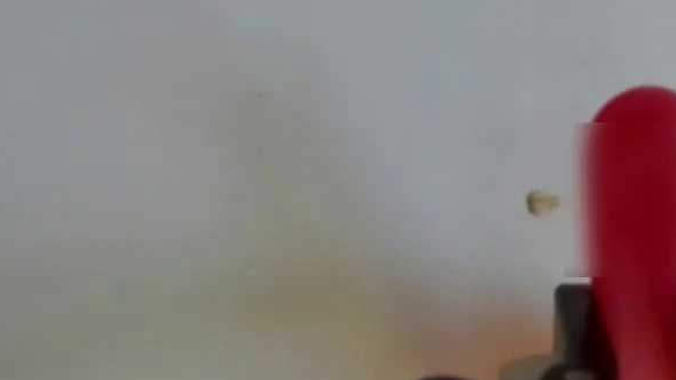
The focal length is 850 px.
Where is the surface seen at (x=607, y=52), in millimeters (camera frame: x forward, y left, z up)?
(230, -75, 39)

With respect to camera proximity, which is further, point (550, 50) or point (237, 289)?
point (550, 50)

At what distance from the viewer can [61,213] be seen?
19.1cm

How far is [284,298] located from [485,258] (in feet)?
0.169

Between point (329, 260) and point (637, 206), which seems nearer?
point (637, 206)

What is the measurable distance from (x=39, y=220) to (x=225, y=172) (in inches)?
1.54

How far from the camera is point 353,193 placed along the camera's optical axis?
206 millimetres

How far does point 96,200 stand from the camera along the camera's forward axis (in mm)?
193

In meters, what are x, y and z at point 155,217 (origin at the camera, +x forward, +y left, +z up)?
(0.195, 0.039, -0.006)

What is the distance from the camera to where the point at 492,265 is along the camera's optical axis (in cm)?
21.2

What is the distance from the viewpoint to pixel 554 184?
220 mm

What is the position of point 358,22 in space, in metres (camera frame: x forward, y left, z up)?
(0.213, -0.006, 0.041)

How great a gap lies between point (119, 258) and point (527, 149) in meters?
0.103

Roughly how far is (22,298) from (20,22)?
58mm

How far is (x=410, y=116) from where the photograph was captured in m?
0.213

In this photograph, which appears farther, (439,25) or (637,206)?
(439,25)

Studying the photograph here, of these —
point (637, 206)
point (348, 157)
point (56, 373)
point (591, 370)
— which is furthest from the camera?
point (348, 157)

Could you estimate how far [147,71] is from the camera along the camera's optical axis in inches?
7.85

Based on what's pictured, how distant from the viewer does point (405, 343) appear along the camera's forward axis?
203mm

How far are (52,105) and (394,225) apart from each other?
0.079 meters

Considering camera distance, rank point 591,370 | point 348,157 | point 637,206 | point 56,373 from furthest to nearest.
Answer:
point 348,157
point 56,373
point 637,206
point 591,370

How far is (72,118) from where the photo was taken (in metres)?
0.194
